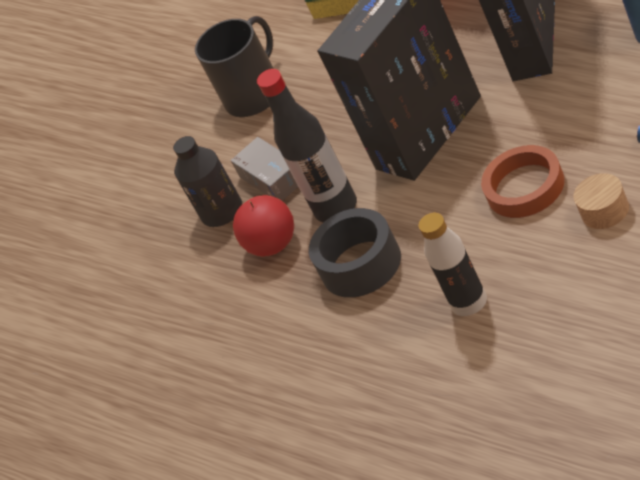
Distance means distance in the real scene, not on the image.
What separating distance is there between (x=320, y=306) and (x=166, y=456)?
266mm

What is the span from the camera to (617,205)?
2.587 metres

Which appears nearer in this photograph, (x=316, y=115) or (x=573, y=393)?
(x=573, y=393)

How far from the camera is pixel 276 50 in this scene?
10.039 ft

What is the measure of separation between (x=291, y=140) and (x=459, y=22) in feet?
1.286

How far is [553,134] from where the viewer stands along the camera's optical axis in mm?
2745

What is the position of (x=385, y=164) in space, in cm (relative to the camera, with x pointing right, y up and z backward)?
(8.3, 9.6, -279.1)

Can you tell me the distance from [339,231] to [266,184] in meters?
0.156

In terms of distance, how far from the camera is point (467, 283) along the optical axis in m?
2.556

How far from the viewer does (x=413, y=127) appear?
9.018ft

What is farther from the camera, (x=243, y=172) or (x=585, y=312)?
(x=243, y=172)

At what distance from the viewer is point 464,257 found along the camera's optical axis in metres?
2.538

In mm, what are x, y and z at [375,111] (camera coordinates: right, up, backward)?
(68, 158, -2702)

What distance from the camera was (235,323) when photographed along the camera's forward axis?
272.2cm

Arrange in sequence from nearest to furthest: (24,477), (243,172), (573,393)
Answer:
1. (573,393)
2. (24,477)
3. (243,172)

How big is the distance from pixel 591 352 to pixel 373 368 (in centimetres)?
26.7

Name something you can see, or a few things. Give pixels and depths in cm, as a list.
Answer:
- box (265, 169): 284.4 cm

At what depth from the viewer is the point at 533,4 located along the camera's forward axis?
2785 millimetres
